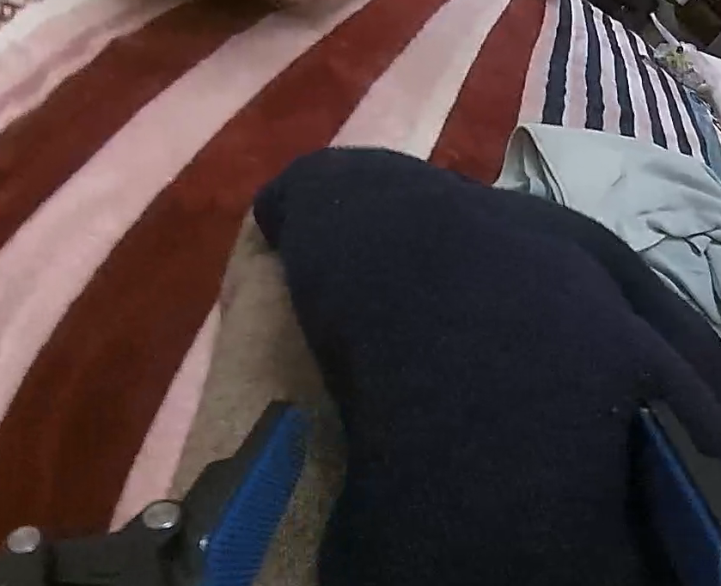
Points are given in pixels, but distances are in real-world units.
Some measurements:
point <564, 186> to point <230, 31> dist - 34 cm
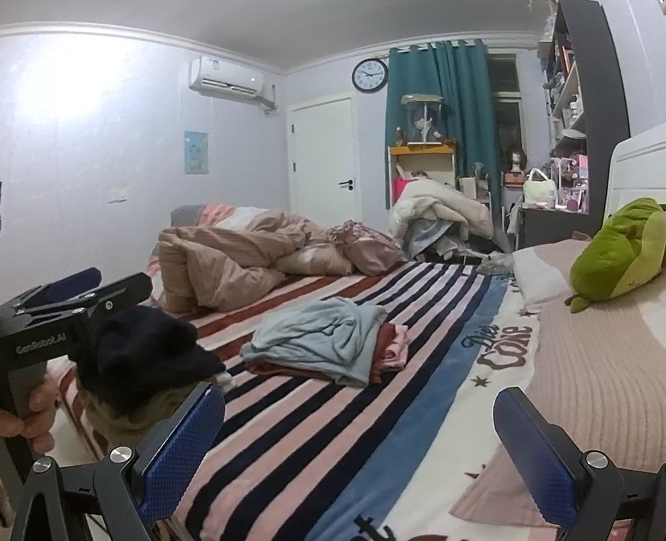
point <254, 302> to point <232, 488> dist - 77 cm
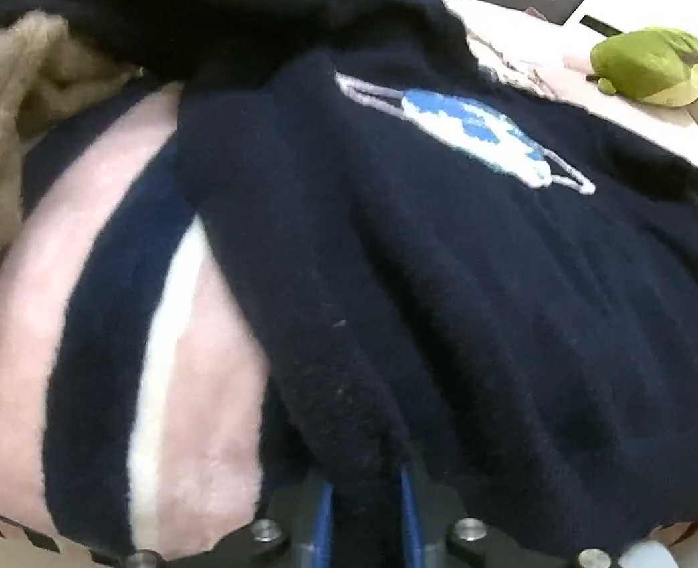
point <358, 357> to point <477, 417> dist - 5 cm
